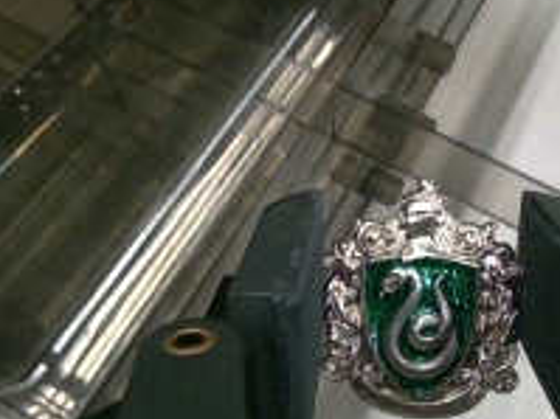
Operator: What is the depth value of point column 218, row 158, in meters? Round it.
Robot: 0.10
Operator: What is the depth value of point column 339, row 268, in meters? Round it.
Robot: 0.09
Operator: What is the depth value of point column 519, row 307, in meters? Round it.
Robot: 0.09
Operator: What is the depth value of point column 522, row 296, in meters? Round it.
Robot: 0.09
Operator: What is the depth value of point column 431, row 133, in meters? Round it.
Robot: 0.22
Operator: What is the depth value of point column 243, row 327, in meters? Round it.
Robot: 0.08
